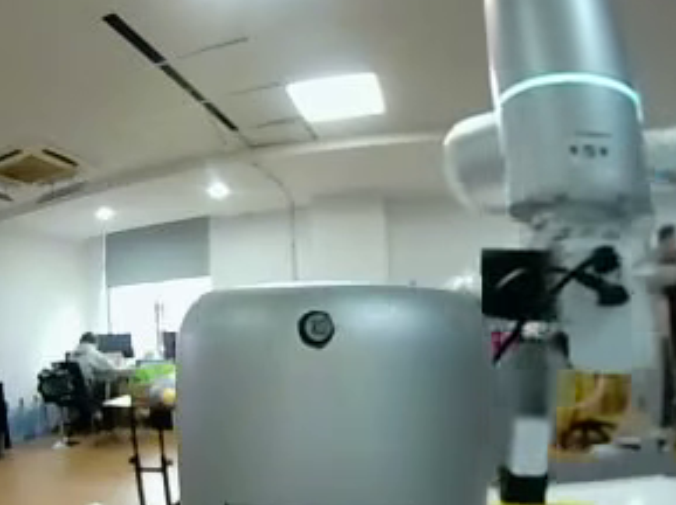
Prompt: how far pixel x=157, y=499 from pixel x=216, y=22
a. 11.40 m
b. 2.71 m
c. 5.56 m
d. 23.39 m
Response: b

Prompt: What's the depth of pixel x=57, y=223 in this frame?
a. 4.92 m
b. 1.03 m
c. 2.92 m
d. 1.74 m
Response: a

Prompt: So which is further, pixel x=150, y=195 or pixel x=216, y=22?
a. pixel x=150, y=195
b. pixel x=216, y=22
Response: a

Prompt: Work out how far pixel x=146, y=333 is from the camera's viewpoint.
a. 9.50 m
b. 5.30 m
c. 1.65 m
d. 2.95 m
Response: b

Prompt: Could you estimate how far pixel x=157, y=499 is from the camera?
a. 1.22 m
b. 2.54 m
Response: b

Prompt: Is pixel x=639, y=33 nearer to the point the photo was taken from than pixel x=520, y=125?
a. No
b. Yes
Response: a

